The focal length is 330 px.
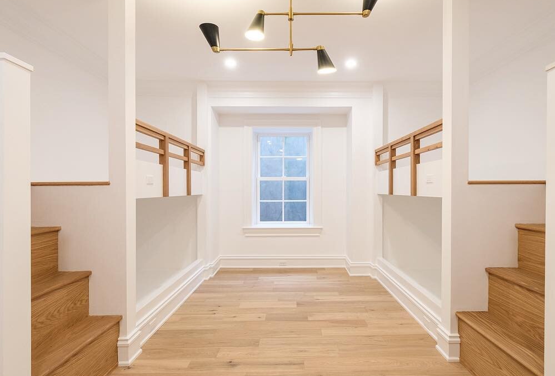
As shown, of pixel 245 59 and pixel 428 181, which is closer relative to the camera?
pixel 428 181

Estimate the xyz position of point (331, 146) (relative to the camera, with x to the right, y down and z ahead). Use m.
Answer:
(0.79, -0.60, 4.78)

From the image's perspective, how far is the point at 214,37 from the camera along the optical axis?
210 cm

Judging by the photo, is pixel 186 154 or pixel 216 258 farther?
pixel 216 258

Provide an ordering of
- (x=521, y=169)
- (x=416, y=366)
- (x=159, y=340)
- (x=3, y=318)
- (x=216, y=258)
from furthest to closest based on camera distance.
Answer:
1. (x=216, y=258)
2. (x=521, y=169)
3. (x=159, y=340)
4. (x=416, y=366)
5. (x=3, y=318)

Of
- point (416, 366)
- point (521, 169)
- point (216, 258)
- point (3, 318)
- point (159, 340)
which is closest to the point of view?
point (3, 318)

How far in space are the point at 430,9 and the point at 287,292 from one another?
2.90m

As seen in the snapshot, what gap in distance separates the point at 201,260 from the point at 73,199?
2169 millimetres

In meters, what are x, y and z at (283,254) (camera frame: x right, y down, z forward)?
(0.08, 0.95, 4.80)

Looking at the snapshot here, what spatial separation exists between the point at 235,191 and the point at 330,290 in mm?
1969

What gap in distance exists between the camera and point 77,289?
2027 millimetres

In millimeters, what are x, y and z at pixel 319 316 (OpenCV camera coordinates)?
(360, 1098, 2872)

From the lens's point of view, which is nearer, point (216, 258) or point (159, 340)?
point (159, 340)

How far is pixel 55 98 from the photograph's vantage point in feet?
10.4

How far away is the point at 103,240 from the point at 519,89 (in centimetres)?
379

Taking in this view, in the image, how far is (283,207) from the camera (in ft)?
16.5

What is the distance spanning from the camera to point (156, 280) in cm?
342

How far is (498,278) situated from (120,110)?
2.57 m

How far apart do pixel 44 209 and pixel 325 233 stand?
11.4 ft

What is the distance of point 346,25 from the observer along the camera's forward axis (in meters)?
2.76

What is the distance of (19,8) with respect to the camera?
250 centimetres

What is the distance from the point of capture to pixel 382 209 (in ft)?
14.0

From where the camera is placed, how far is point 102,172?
13.1ft
